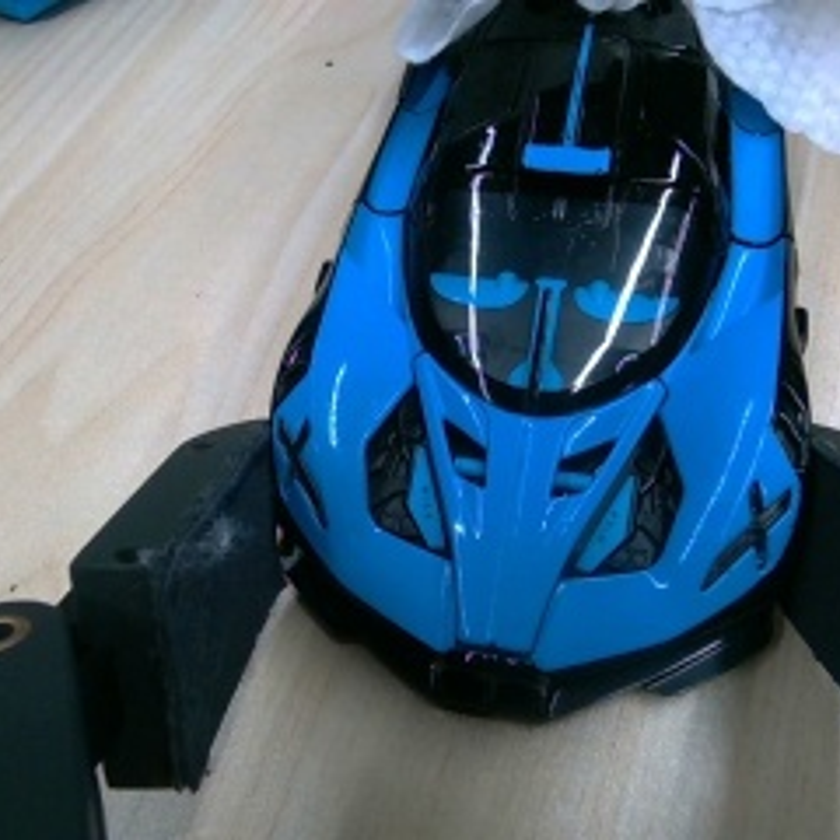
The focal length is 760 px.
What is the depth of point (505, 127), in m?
0.096
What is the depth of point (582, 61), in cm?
9.8
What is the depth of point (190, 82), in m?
0.170
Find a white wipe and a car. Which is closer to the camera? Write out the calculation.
White wipe: pixel (817, 54), depth: about 11.2 cm
Car: pixel (540, 411), depth: about 8.4 cm
Compare the depths: 8.4 < 11.2
Closer to the camera: car
